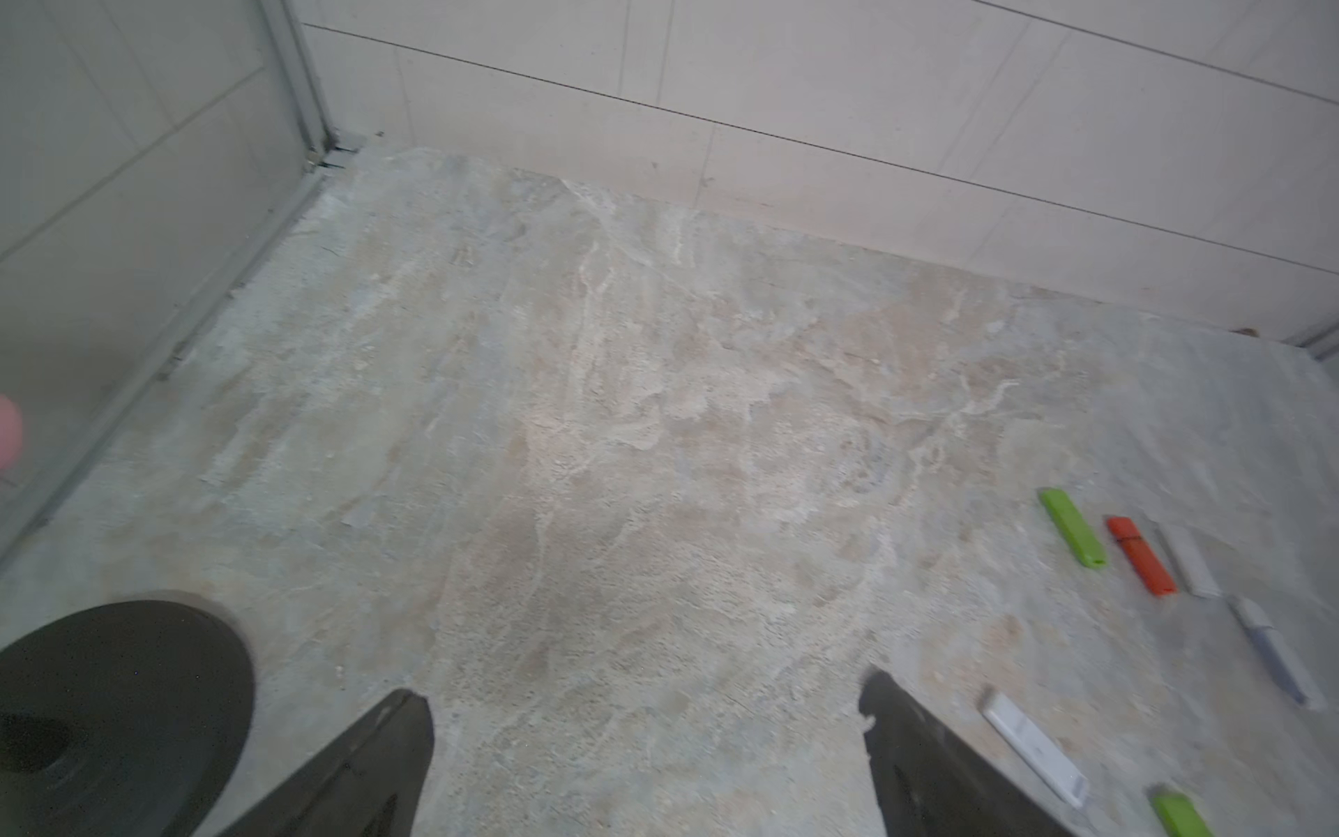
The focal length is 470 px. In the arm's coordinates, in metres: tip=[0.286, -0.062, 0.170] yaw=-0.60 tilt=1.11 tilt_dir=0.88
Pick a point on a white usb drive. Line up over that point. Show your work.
White usb drive: pixel (1039, 751)
Spot straight below the gripper: (590, 760)
Error right in the picture: about 0.243 m
Error up in the picture: about 0.005 m
Picture right, in the arm's axes = (cos(yaw), sin(yaw)) = (cos(-0.60), sin(-0.60)) = (0.825, -0.565)
Picture up, in the arm's axes = (-sin(yaw), cos(yaw)) = (0.565, 0.825)
Move = error right * picture right + error up * picture up = 0.243 * (0.825, -0.565) + 0.005 * (0.565, 0.825) = (0.203, -0.133) m
Goal = tip + move = (0.286, -0.062) + (0.203, -0.133) = (0.489, -0.195) m
Distance to move = sqrt(0.203^2 + (-0.133)^2) = 0.243 m
Lined up before the move (within 0.02 m)? 0.243 >= 0.02, so no
